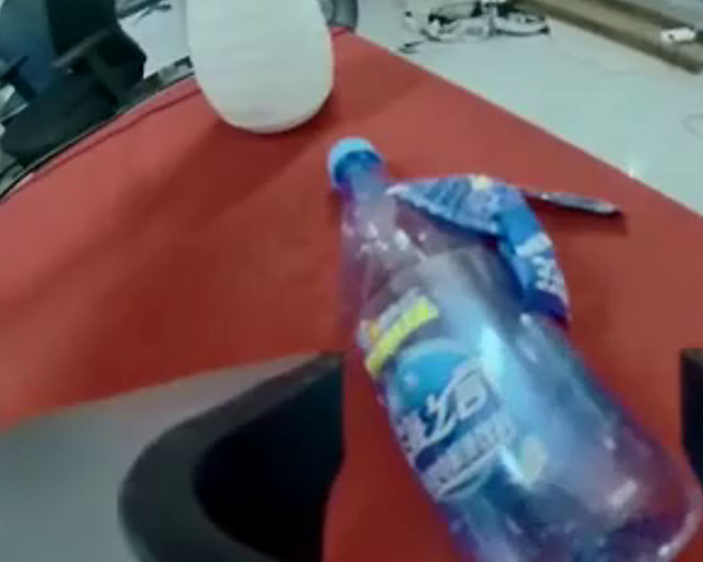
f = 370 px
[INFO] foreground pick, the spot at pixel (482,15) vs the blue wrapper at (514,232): The blue wrapper at (514,232).
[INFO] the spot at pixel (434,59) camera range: 1.66 metres.
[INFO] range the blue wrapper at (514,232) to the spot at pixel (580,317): 0.06 metres.
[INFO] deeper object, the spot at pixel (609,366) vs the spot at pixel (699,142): The spot at pixel (699,142).
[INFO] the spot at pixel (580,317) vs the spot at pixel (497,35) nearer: The spot at pixel (580,317).
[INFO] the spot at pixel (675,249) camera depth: 0.16 metres.
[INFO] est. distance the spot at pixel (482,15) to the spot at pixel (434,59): 0.45 metres.
